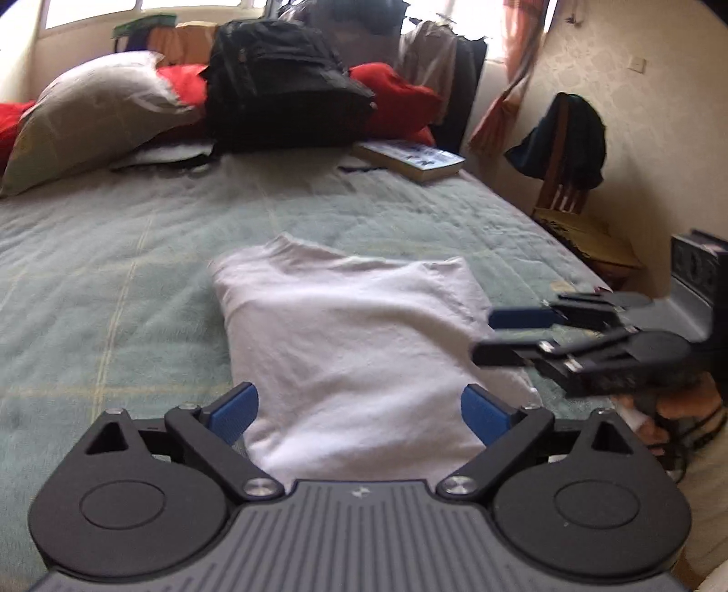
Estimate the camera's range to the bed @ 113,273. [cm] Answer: Approx. 27 centimeters
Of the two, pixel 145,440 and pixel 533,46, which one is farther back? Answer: Pixel 533,46
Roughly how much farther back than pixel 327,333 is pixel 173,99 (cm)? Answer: Approx. 27 centimeters
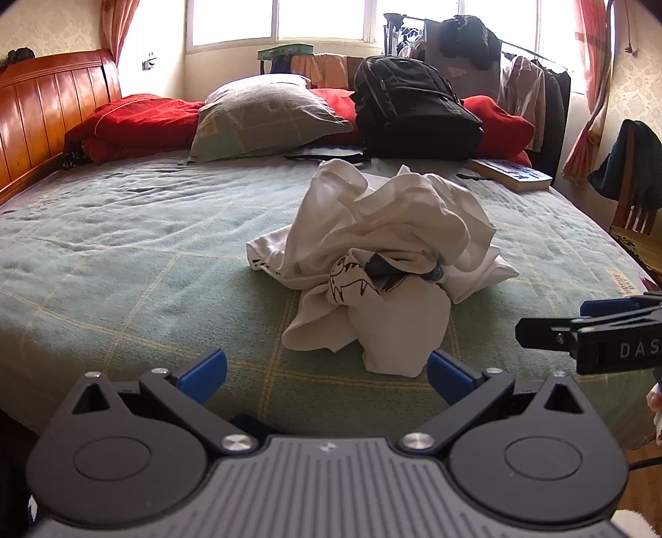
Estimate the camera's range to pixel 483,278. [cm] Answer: Approx. 30 centimeters
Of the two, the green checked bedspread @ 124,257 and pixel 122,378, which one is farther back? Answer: The green checked bedspread @ 124,257
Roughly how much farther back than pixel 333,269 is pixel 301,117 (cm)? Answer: Approx. 51 centimeters
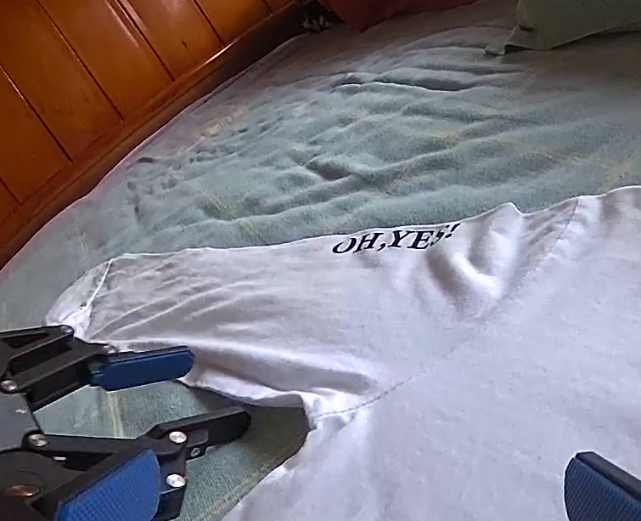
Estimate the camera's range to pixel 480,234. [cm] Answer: Approx. 32 centimeters
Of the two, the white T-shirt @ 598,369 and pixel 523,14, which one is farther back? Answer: Pixel 523,14
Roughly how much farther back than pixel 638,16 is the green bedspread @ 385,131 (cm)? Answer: Approx. 10 centimeters
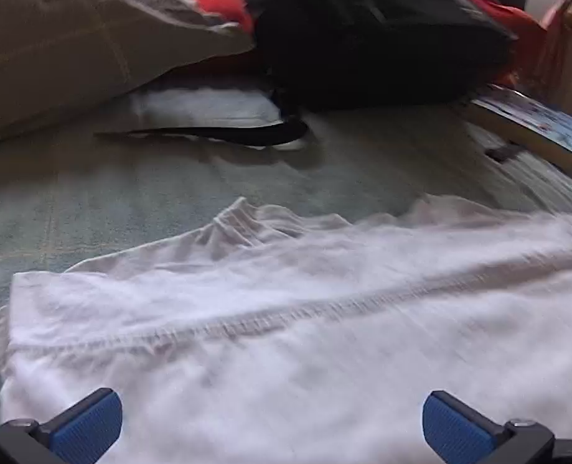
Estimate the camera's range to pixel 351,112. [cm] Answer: Approx. 55 centimeters
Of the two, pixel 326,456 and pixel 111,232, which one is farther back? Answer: Pixel 111,232
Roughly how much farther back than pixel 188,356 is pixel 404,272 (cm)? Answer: Approx. 8 centimeters
